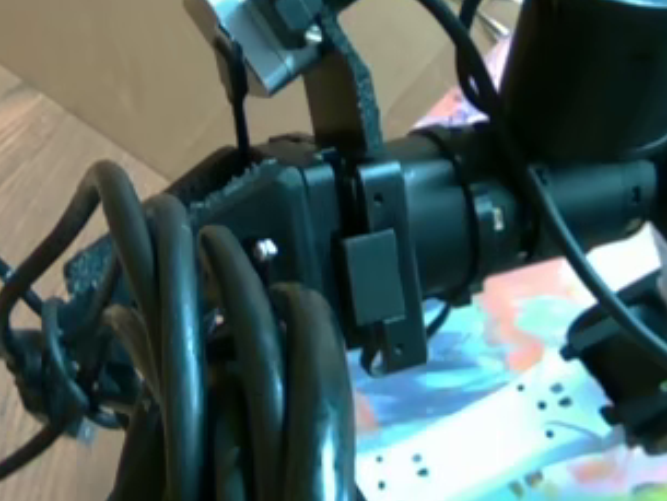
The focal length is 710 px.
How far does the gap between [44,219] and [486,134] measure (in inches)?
24.78

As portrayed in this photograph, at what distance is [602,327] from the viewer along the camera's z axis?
0.49 meters

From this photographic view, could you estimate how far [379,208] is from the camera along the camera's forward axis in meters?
0.20

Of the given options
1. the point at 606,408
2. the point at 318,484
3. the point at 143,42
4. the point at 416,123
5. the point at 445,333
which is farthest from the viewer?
the point at 445,333

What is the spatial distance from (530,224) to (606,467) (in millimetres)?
1319

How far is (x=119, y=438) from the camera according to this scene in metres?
0.64

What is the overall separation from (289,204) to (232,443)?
4.88 inches

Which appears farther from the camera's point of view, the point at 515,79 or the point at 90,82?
the point at 90,82

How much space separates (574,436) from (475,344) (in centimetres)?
74.4

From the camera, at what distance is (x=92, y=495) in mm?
584

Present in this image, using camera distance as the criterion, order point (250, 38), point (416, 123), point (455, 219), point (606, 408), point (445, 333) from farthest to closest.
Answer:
point (445, 333) → point (416, 123) → point (606, 408) → point (455, 219) → point (250, 38)

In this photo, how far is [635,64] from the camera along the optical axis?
20.3 cm

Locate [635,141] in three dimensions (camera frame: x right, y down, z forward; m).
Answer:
(0.093, -0.035, 0.231)

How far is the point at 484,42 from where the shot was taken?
905 mm

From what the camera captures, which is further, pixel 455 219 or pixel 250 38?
pixel 455 219

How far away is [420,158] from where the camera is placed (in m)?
0.24

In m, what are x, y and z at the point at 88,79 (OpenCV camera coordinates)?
(-0.326, -0.227, 0.905)

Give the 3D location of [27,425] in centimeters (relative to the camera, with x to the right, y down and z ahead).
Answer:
(-25.5, 14.6, 57.9)

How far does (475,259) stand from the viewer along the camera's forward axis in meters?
0.24

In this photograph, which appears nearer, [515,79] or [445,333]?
[515,79]

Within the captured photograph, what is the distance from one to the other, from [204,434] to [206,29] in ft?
0.55

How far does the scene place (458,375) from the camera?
1.25 metres
